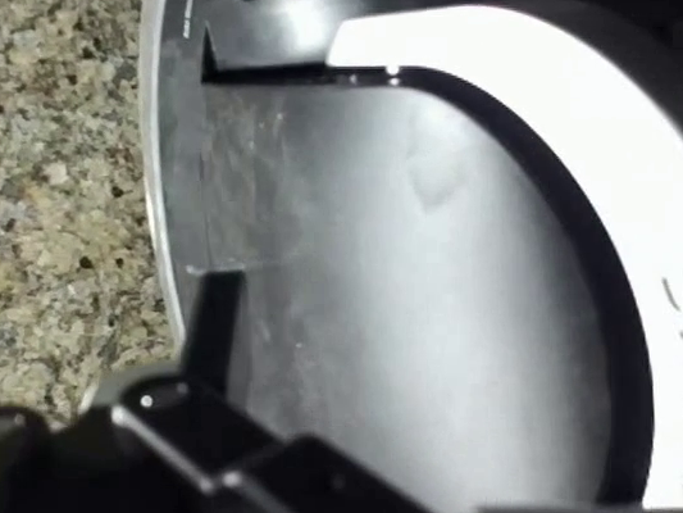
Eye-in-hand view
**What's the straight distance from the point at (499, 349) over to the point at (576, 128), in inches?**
approx 1.8in

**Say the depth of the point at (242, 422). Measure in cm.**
11.0cm from the camera.

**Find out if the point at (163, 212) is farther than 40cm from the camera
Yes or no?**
no

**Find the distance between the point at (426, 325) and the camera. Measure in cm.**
Approximately 18.4cm.

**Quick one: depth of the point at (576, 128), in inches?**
5.7in.

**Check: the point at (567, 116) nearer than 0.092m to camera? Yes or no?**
no

